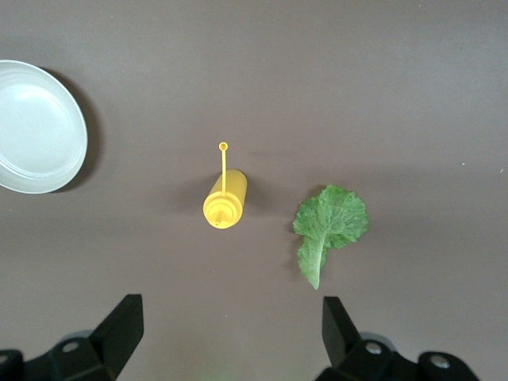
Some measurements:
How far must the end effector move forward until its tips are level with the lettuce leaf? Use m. 0.336
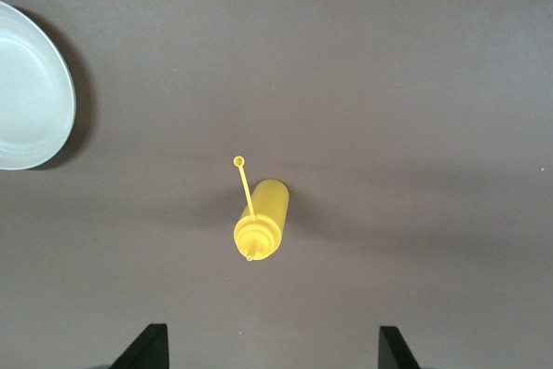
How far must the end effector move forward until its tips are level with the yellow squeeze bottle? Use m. 0.185
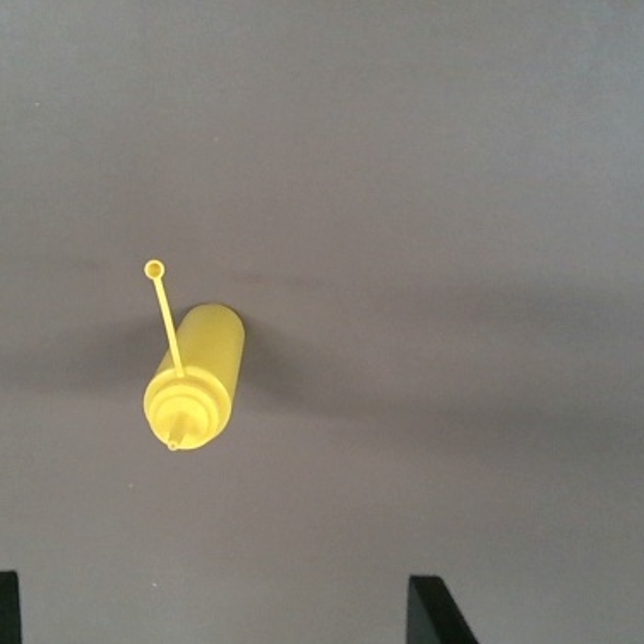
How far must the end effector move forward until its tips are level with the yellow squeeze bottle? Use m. 0.189
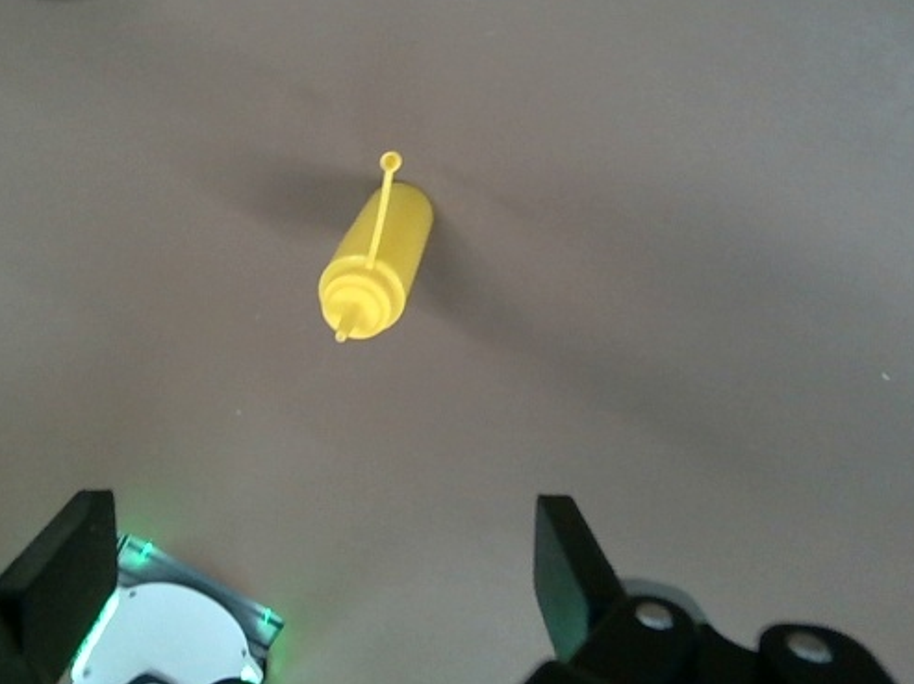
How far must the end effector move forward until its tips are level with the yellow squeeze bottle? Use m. 0.214
